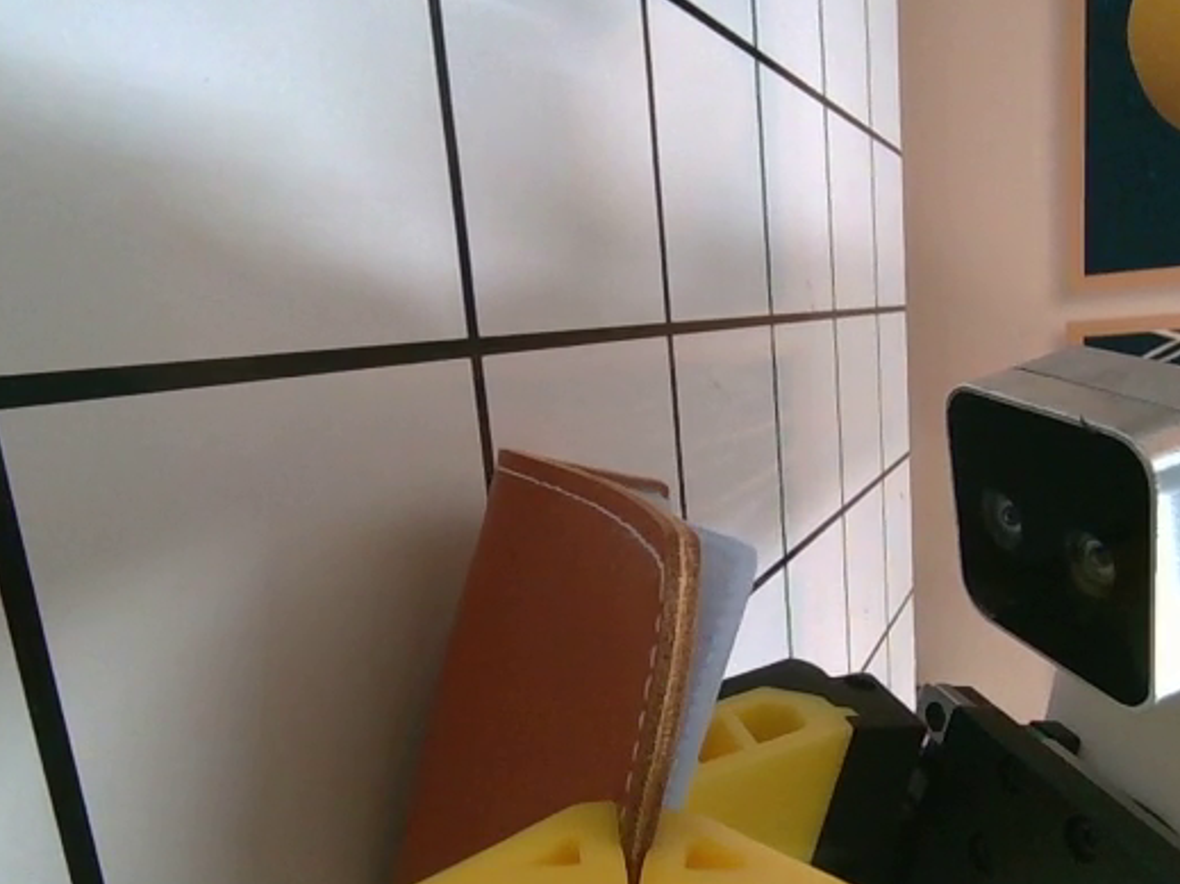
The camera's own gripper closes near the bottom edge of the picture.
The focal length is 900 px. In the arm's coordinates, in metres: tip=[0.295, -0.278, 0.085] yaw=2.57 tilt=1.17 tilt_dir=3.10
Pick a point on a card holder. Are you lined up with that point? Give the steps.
Card holder: at (546, 660)
Spot straight below the gripper: (159, 774)
Offset right in the image ≈ 0.023 m
Offset up in the image ≈ 0.016 m
Image right, in the arm's axes = (cos(yaw), sin(yaw)) = (cos(2.57), sin(2.57)) = (-0.841, 0.541)
Image up, in the arm's axes = (-sin(yaw), cos(yaw)) = (-0.541, -0.841)
Move = offset right × image right + offset up × image up = 0.023 × (-0.841, 0.541) + 0.016 × (-0.541, -0.841) = (-0.028, -0.001) m
New position = tip + move = (0.295, -0.278) + (-0.028, -0.001) = (0.267, -0.279) m
Distance to move = √((-0.028)² + (-0.001)²) = 0.028 m
Lined up (within 0.02 m)? 0.028 ≥ 0.02, so no
